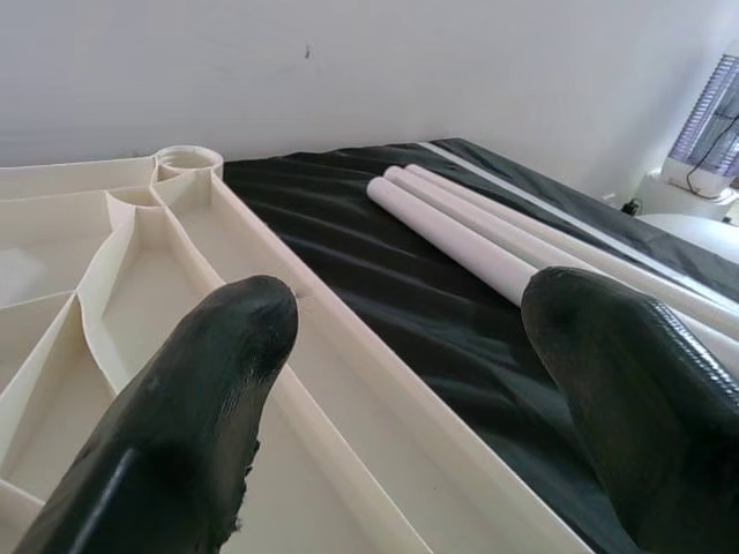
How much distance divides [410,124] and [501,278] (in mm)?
473

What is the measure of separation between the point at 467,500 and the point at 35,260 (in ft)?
1.031

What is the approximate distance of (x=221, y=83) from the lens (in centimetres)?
51.7

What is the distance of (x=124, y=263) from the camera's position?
0.303 metres

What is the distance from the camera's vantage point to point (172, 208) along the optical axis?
36.7cm

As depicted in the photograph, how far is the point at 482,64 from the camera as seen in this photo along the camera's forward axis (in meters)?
0.806

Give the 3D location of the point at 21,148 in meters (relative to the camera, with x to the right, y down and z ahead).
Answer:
(-0.311, -0.113, 0.412)

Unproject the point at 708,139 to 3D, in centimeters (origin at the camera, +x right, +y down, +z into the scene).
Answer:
(86.1, -35.3, 120.0)

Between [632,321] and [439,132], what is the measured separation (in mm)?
799

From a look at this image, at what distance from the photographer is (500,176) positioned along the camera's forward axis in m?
0.727

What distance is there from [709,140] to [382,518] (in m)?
1.386

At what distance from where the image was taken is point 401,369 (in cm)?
26.2

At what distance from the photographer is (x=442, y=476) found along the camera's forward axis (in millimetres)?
231

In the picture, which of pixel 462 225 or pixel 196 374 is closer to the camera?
pixel 196 374

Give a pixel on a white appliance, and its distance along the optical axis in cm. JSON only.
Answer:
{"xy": [704, 137], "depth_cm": 120.4}

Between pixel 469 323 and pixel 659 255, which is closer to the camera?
pixel 469 323

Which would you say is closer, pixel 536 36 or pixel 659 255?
pixel 659 255

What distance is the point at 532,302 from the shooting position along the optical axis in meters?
0.098
